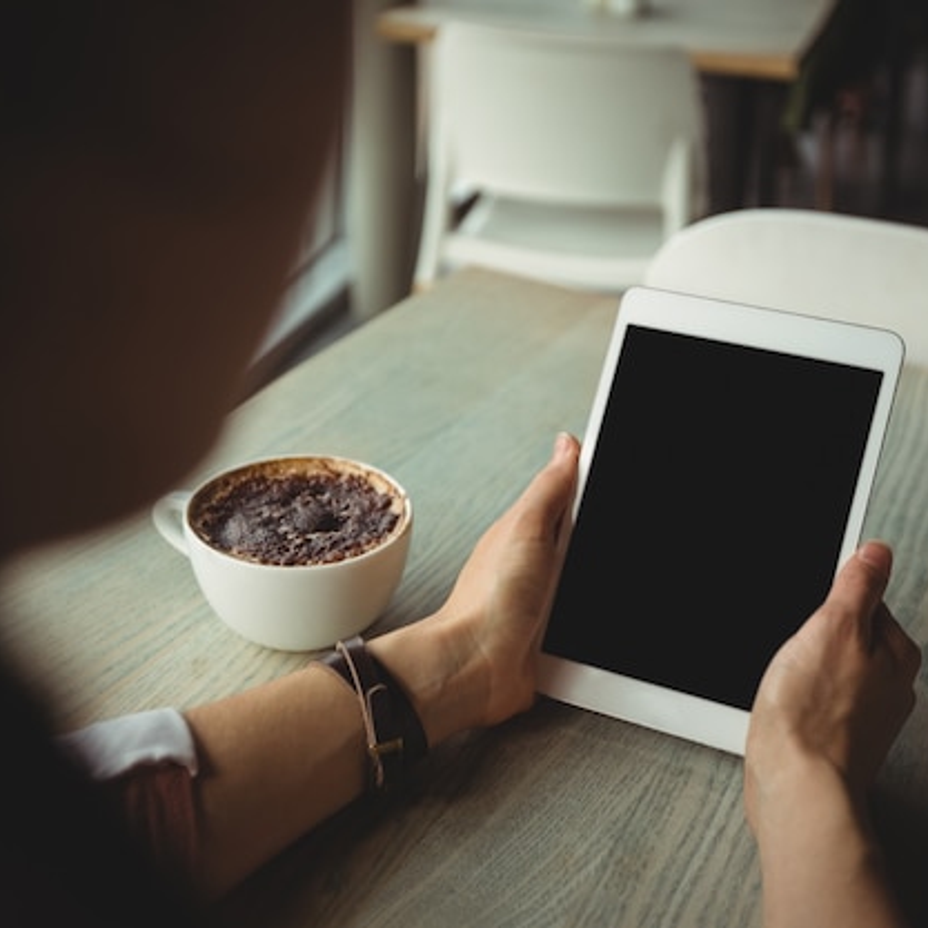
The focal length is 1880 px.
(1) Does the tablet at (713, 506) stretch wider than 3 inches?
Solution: Yes
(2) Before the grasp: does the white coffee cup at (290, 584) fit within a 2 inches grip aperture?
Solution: No
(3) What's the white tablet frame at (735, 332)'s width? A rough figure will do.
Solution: Approx. 5 inches
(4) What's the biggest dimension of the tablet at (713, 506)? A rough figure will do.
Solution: Approx. 8 inches
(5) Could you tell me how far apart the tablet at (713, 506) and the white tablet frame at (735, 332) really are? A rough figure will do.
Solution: Approx. 3 inches
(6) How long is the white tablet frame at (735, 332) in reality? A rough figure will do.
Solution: Approx. 8 inches
